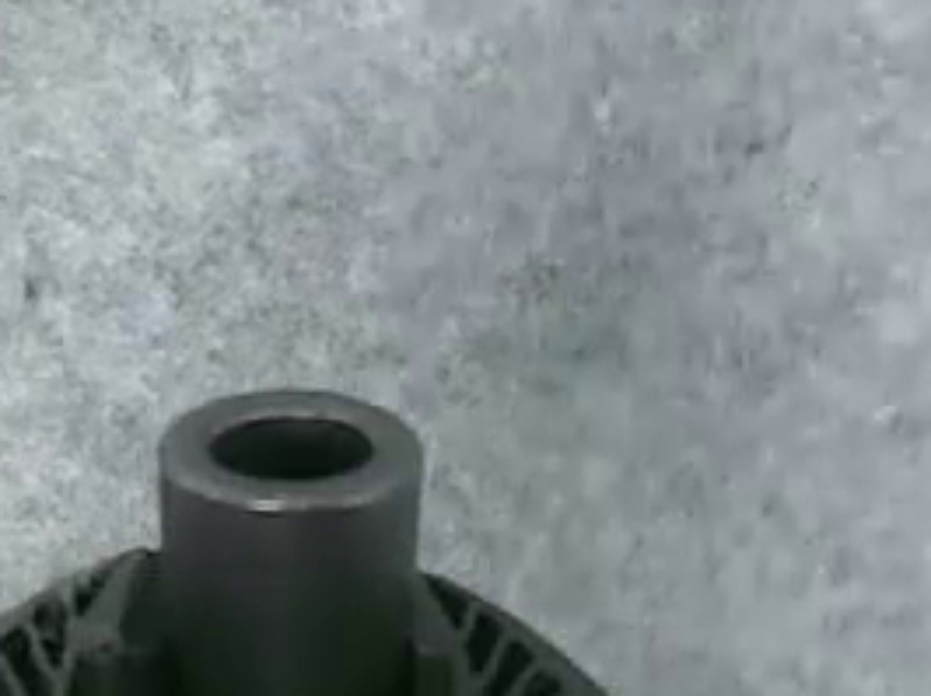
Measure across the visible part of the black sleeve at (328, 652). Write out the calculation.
True span ≈ 1.8 cm
Opposite edges: (175, 656), (413, 651)
Apparent span = √((413 − 175)² + (656 − 651)²) = 238 px
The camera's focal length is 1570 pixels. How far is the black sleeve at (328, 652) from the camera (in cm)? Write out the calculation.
Depth = focal length × true span ÷ apparent span = 1570 × 1.8 ÷ 238 = 11.9 cm
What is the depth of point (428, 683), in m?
0.119
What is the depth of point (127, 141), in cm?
31.8
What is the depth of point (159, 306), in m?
0.308
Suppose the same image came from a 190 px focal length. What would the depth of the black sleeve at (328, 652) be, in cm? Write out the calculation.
Depth = focal length × true span ÷ apparent span = 190 × 1.8 ÷ 238 = 1.4 cm
